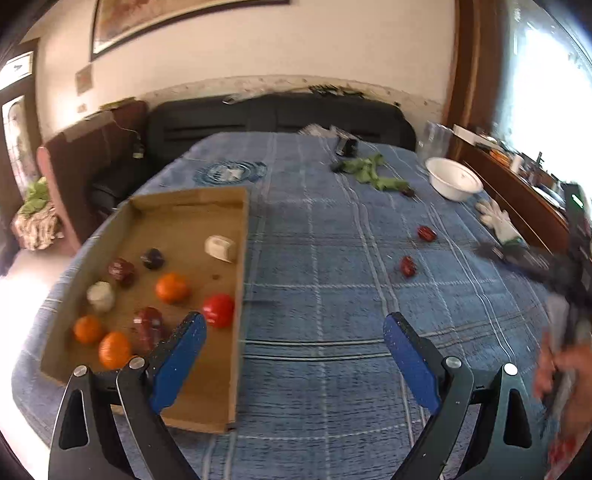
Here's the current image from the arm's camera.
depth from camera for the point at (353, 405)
145 mm

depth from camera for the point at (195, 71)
1246 mm

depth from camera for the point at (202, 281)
232 mm

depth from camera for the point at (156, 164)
1350 mm

